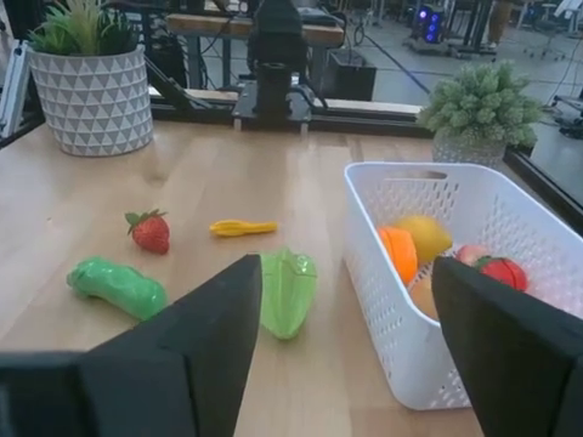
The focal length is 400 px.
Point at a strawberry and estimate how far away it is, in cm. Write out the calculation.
Position in the image: (148, 228)
Opposite edges: (146, 213), (151, 250)
Apparent size = √((151 - 146)² + (250 - 213)²) = 37 px
Actual size ≈ 3.4 cm
Depth = focal length × actual size / apparent size = 400 × 3.4 / 37 = 36.8 cm
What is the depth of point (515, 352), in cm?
7.2
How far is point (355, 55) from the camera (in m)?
2.548
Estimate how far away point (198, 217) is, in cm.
41.4
